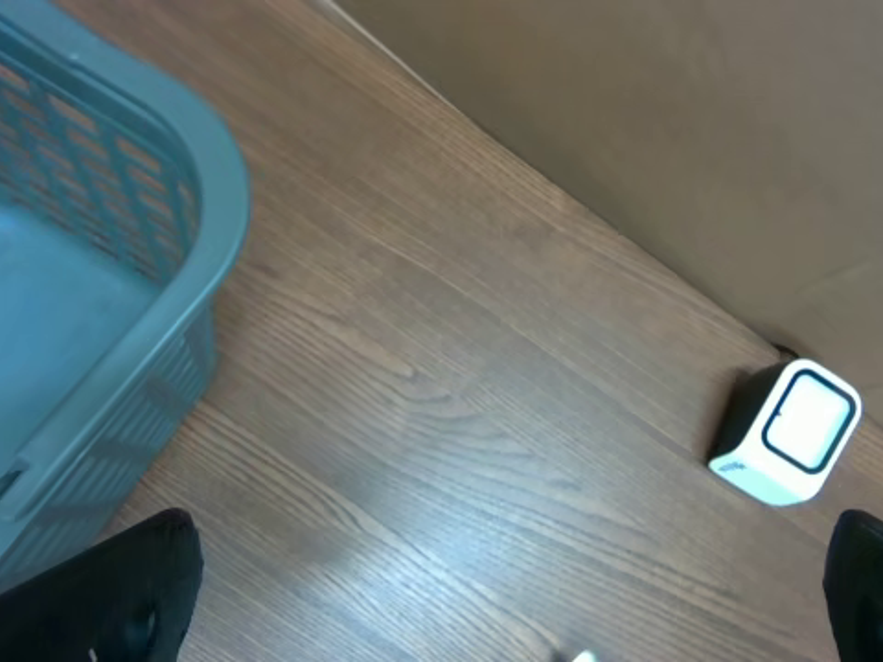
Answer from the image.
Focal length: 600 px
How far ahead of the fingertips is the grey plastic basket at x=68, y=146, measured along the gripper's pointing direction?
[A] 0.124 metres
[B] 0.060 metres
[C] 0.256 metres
C
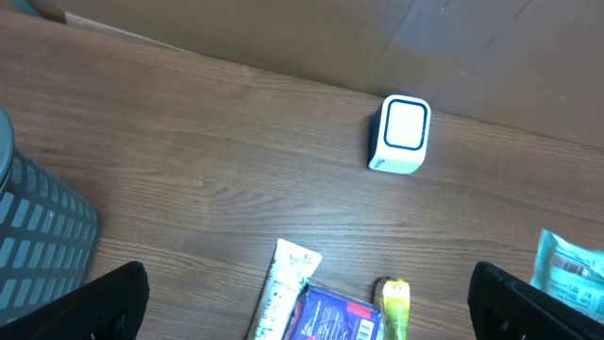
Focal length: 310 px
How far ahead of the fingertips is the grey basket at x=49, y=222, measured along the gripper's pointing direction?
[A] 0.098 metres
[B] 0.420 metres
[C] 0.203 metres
C
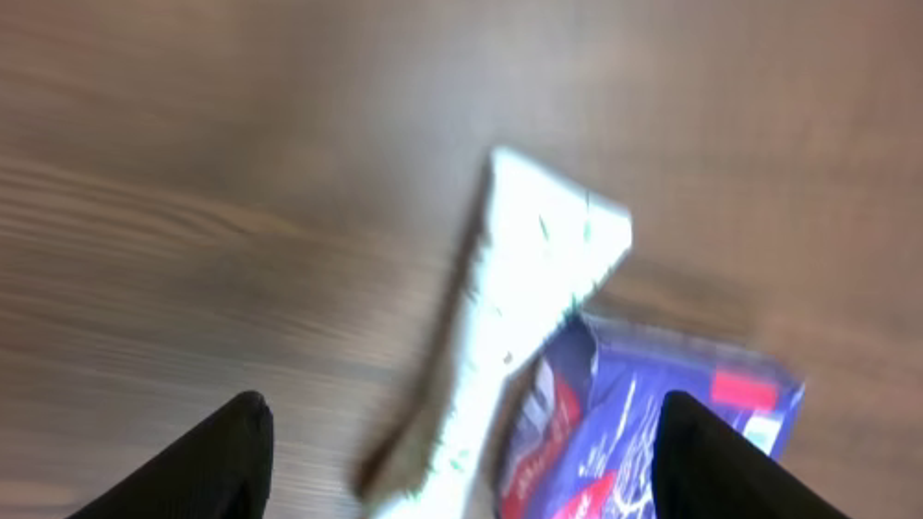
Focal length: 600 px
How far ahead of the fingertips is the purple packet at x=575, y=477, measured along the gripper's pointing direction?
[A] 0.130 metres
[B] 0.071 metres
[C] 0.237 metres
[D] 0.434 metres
A
